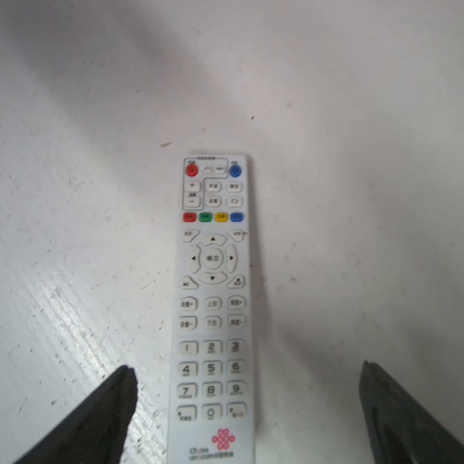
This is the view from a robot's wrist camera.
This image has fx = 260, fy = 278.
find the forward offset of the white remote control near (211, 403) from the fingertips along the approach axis 3.3 cm along the approach axis.
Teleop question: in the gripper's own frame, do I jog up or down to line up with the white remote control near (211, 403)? It's down in the gripper's frame.
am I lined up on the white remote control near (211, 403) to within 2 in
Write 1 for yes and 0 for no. 0
